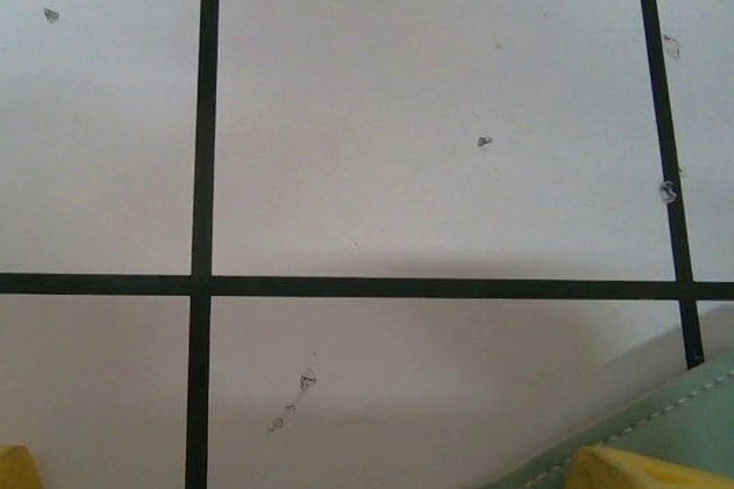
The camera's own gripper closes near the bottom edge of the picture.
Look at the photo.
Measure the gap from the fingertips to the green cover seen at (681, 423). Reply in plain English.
Something like 7.1 cm.
